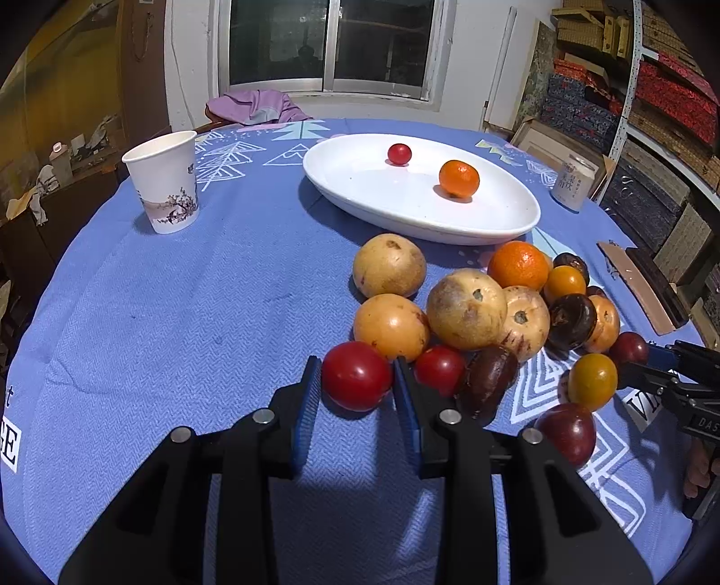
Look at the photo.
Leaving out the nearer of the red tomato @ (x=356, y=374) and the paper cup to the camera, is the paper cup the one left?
yes
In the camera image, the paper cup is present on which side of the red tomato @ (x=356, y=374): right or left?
left
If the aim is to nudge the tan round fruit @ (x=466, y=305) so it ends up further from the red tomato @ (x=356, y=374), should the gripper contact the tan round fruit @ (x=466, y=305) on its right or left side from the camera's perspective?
left
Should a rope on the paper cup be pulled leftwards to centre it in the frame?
no
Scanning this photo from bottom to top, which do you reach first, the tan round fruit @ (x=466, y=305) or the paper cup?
the tan round fruit
